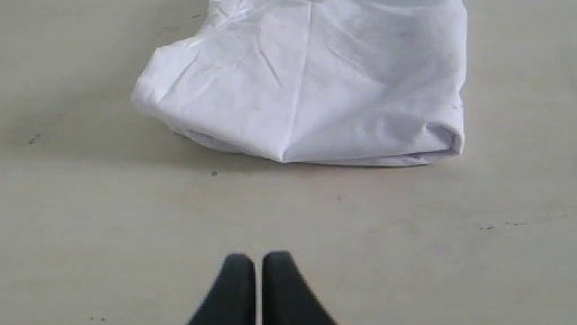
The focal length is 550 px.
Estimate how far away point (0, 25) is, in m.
0.637
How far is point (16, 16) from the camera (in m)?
0.650
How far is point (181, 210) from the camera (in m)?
0.362
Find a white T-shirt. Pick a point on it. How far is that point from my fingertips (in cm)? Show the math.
Where the fingertips would meet: at (267, 298), depth: about 12.0 cm
White T-shirt: at (324, 54), depth: about 42.1 cm
Ahead = object depth - fingertip depth = 42.1 - 12.0 = 30.1 cm
Right of the fingertips: about 4.7 cm
Down from the fingertips: about -10.1 cm
Straight-line distance = sqrt(ahead^2 + right^2 + down^2) = sqrt(30.1^2 + 4.7^2 + (-10.1)^2) = 32.1 cm
